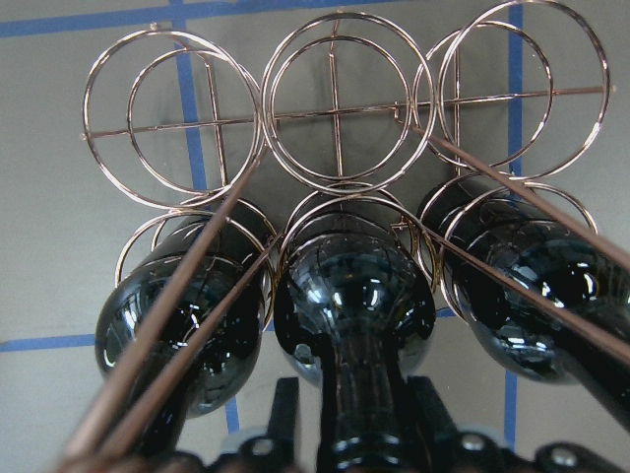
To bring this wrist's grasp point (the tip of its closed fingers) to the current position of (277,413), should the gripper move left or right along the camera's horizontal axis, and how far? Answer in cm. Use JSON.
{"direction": "left", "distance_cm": 2.3}

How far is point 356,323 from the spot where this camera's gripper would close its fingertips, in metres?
0.027

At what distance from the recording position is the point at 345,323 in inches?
6.68

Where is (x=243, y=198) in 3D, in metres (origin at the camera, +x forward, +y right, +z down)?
(0.348, -0.056, -0.029)

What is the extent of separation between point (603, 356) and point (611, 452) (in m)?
0.332

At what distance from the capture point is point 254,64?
0.326m

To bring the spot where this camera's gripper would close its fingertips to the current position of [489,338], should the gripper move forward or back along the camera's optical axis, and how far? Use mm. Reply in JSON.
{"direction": "forward", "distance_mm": 53}

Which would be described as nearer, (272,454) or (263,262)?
(272,454)

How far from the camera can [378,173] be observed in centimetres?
34.4

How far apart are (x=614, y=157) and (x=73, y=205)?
1.349 feet

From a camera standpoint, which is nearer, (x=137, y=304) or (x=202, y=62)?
(x=137, y=304)

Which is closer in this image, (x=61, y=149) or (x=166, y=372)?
(x=166, y=372)

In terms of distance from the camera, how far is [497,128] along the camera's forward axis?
13.31 inches

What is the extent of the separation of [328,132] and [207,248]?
150 millimetres

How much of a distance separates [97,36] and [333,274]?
0.262 m

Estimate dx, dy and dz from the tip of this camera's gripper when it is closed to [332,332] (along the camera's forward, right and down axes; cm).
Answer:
(0.9, -0.6, -2.2)

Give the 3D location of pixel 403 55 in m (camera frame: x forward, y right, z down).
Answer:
(0.325, 0.061, -0.129)

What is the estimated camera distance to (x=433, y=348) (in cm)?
37.9

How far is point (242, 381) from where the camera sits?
0.671 feet

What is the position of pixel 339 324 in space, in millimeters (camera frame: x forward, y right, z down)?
(171, 8, 33)

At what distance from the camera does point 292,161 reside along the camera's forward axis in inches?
12.77

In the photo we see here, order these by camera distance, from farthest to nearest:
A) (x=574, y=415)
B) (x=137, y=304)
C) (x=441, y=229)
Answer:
(x=574, y=415), (x=441, y=229), (x=137, y=304)

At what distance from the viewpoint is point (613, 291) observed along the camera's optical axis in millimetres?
178

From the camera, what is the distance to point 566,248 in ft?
0.631

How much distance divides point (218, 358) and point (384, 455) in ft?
0.312

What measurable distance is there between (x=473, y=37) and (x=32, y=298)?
39.0 cm

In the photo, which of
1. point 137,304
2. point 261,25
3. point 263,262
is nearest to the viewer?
point 137,304
